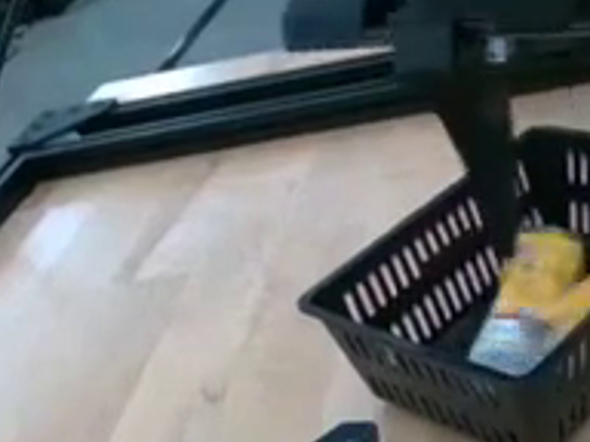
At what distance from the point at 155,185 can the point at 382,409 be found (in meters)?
0.31

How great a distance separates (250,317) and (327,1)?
0.18 metres

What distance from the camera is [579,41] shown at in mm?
298

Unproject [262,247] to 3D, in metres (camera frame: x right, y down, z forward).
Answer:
(-0.015, 0.014, 0.540)

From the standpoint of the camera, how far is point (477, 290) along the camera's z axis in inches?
16.86

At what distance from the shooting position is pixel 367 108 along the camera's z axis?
2.112 feet

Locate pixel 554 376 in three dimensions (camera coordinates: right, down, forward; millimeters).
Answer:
(84, 50, 312)

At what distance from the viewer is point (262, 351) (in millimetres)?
453

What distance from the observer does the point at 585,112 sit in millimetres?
555

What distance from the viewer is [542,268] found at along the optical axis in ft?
1.14

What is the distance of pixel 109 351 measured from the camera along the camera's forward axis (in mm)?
494

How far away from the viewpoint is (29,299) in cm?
56.9

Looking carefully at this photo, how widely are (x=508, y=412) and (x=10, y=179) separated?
465mm

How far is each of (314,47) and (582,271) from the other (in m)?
0.12

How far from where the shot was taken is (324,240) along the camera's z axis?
0.53 meters

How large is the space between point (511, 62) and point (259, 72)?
461 millimetres

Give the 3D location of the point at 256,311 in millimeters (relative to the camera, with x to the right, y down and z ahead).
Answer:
(-16, 44, 484)
